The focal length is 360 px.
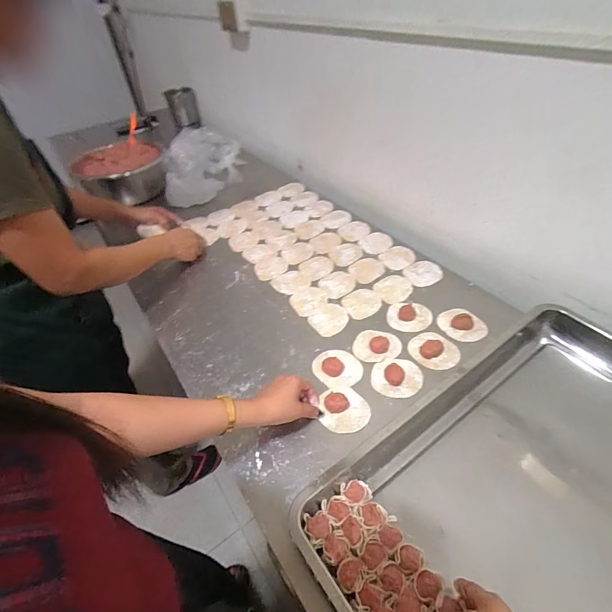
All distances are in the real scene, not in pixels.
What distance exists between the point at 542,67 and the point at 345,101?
2.025 ft

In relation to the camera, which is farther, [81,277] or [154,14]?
[154,14]

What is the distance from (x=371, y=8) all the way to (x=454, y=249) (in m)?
0.479

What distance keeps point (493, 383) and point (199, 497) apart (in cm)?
108.5

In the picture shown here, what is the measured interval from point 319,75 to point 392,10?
0.456 meters

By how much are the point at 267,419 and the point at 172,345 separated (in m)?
0.311

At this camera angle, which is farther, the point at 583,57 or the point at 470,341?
the point at 470,341

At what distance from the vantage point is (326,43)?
32.99 inches

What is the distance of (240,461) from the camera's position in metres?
0.534

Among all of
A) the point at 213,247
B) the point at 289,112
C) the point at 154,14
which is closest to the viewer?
the point at 213,247

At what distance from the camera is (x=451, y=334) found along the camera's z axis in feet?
2.186

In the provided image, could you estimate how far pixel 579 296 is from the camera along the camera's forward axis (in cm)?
64.2

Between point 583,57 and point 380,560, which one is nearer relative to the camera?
point 380,560

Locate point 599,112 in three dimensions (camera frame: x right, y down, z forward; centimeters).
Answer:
(41.5, -27.3, 50.7)

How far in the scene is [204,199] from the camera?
42.46 inches

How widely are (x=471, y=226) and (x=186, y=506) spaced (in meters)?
1.236

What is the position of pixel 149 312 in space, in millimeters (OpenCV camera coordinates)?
(-338, 15, 775)

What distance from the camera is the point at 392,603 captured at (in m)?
0.381

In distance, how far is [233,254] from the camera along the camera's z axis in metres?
0.894

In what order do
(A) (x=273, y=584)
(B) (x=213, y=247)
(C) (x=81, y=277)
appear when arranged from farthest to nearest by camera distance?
(A) (x=273, y=584)
(B) (x=213, y=247)
(C) (x=81, y=277)

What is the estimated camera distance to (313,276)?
812 mm

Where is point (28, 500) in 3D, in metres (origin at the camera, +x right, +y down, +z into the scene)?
(-0.141, 0.099, 0.182)

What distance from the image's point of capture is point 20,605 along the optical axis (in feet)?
0.493
